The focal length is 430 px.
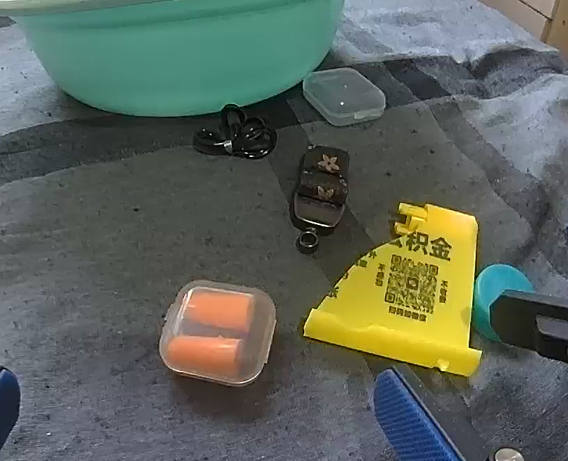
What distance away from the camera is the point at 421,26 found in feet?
1.20

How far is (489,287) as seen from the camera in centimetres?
15.9

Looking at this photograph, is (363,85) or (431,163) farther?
(363,85)

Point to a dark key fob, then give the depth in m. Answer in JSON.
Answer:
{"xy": [319, 190], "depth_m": 0.185}

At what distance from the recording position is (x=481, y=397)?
13.5 centimetres

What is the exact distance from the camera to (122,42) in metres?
0.18

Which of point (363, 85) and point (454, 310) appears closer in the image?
point (454, 310)

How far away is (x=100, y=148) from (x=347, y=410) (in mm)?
178

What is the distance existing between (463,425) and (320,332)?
0.07 m

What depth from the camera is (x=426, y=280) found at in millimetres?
163

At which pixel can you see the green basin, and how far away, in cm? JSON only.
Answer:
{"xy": [180, 10], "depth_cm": 16.2}

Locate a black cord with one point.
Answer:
(236, 138)

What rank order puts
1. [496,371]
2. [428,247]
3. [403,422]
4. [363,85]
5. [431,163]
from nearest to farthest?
1. [403,422]
2. [496,371]
3. [428,247]
4. [431,163]
5. [363,85]

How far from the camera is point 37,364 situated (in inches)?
5.06

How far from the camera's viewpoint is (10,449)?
0.345ft

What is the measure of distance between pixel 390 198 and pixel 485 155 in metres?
0.08

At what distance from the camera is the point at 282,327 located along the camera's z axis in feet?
0.50

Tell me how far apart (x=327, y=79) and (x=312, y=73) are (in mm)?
11

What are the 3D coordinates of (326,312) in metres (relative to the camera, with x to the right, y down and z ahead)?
(0.015, 0.029, 0.150)

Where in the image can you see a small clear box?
(219, 332)

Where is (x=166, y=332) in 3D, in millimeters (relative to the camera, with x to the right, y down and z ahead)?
(-38, 34, 133)
